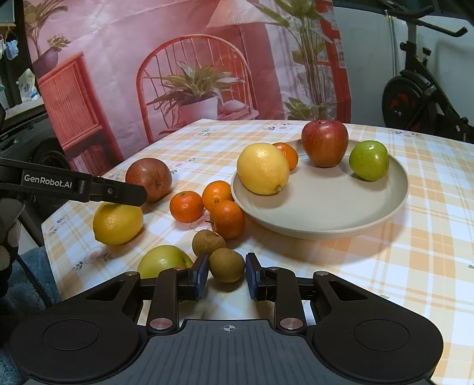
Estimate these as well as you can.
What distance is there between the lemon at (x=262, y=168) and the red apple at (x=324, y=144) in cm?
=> 8.1 cm
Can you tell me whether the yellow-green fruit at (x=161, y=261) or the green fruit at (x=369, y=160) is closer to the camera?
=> the yellow-green fruit
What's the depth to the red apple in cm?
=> 22.4 cm
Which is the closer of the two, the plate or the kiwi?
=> the kiwi
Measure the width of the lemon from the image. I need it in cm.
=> 5.8 cm
